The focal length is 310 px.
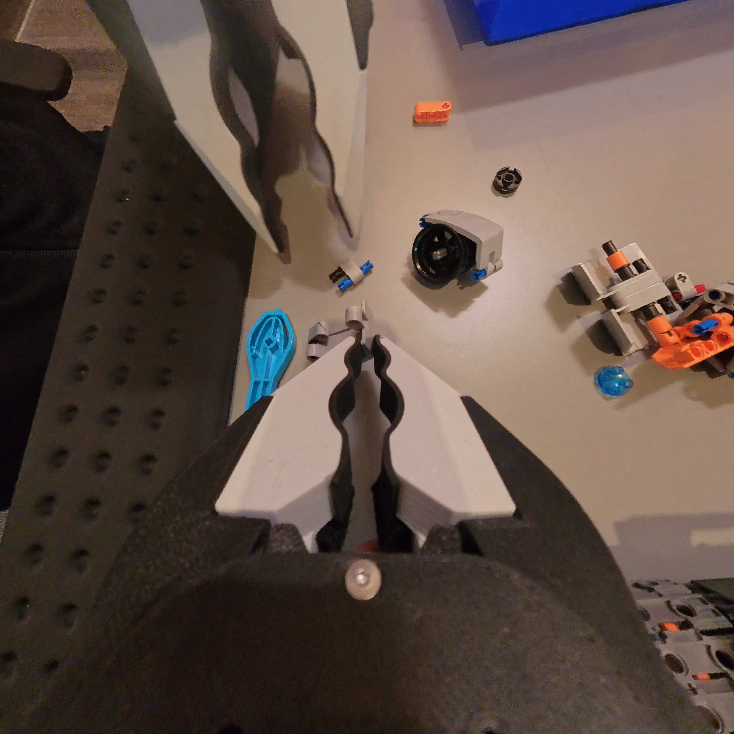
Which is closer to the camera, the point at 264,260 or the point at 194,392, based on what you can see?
the point at 194,392

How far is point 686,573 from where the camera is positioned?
144 mm

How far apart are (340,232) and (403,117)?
96 millimetres

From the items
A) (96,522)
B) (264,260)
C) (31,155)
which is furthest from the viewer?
(31,155)

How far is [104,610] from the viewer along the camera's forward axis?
49mm

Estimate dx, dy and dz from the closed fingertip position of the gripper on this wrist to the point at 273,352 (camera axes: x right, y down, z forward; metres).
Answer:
(-0.053, 0.007, 0.021)

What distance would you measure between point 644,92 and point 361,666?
12.94 inches

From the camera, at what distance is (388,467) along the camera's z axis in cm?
7.3

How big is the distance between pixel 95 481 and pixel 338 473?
0.149 metres

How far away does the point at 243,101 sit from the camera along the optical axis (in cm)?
15.5

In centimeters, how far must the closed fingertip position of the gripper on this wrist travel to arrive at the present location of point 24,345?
22.8

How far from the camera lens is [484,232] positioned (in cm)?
14.9

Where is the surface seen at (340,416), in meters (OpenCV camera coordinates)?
(-0.009, 0.016, 0.102)

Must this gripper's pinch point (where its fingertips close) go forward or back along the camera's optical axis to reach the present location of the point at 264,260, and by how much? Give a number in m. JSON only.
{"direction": "forward", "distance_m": 0.040}

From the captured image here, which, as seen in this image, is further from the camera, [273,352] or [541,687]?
[273,352]

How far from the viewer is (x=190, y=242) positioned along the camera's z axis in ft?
0.572

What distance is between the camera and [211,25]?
0.109 m

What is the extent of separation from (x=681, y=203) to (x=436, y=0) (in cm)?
22.7

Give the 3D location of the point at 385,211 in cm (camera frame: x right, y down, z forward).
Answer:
(1.2, -9.9, 19.5)

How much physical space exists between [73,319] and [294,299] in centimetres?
11.9

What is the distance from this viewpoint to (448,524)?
0.063 m

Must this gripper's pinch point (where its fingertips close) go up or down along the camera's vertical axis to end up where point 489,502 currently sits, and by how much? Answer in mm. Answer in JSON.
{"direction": "down", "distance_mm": 44}

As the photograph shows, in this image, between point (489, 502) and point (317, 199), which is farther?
point (317, 199)

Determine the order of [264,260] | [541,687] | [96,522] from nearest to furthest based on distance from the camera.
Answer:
1. [541,687]
2. [96,522]
3. [264,260]

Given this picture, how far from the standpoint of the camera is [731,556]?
0.144 meters

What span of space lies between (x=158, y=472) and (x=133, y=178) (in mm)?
173

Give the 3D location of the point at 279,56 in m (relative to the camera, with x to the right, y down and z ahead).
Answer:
(-0.064, -0.227, 0.225)
